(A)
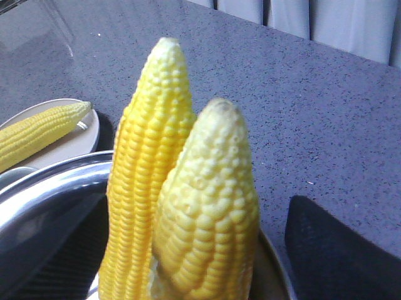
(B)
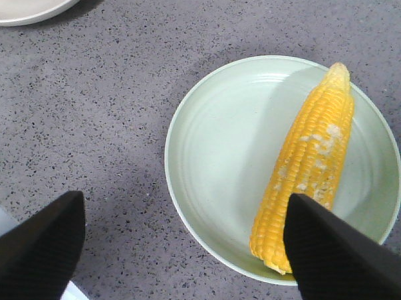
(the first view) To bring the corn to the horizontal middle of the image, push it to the right.
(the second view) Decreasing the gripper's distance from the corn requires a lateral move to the right.
